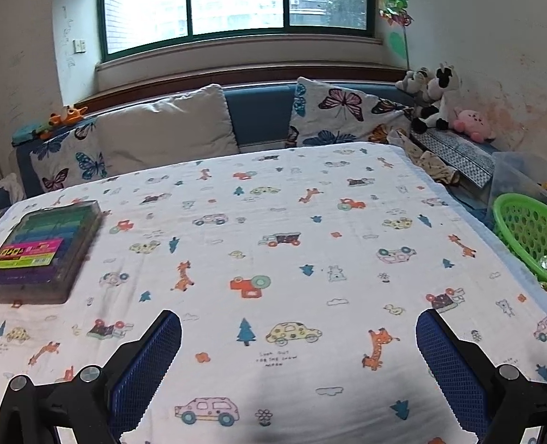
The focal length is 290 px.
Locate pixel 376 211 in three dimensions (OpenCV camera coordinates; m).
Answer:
(0.157, -0.016, 0.429)

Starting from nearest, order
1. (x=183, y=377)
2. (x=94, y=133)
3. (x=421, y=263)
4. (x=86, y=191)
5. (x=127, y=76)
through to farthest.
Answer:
(x=183, y=377) → (x=421, y=263) → (x=86, y=191) → (x=94, y=133) → (x=127, y=76)

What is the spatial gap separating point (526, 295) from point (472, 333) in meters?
0.12

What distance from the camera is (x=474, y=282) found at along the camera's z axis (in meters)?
0.29

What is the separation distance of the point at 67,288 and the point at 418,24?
6.460 ft

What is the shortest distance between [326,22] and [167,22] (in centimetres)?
115.5

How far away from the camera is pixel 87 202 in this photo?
0.44 meters

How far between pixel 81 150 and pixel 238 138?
0.74m

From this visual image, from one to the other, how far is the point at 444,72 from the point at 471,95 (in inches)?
7.19

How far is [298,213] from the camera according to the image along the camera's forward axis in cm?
43.6

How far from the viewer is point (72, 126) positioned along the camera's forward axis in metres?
1.15

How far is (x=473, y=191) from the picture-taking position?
0.98 metres

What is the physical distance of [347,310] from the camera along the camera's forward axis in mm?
282

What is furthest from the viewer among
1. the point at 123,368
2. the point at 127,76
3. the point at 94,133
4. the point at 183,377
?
the point at 127,76

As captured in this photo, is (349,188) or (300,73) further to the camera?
(300,73)

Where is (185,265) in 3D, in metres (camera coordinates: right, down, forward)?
(-0.111, 0.054, 0.354)

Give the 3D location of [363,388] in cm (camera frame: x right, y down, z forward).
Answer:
(7.3, 14.0, 20.9)

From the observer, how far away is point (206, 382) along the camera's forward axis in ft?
0.74

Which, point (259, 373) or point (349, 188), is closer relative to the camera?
point (259, 373)

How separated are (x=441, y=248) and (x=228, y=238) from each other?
291 millimetres

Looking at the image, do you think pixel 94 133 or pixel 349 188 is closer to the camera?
pixel 349 188

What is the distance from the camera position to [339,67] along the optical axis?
1.51m

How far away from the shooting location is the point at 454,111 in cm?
112.8
